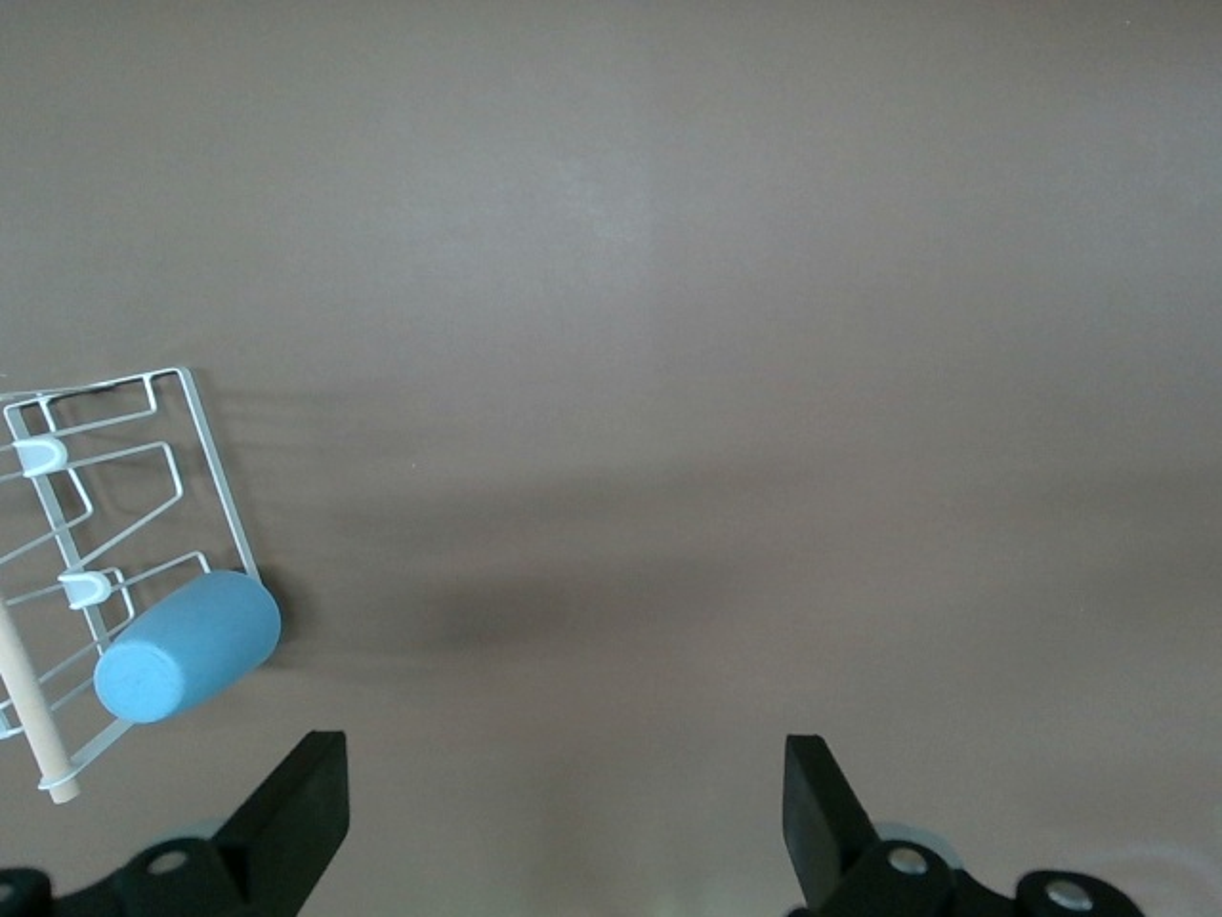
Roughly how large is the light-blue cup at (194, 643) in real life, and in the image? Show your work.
Real size ≈ 13.2 cm
Endpoints: (103, 704), (268, 594)
Size in the image = √((268 - 103)² + (704 - 594)²) = 198 px
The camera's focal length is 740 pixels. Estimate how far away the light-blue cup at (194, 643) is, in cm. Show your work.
Depth = focal length · real size / size in the image = 740 · 13.2 / 198 = 49.3 cm
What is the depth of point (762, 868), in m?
0.674
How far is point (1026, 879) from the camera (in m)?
0.100
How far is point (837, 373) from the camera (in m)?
0.586
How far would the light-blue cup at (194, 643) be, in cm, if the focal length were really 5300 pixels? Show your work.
Depth = focal length · real size / size in the image = 5300 · 13.2 / 198 = 353.3 cm
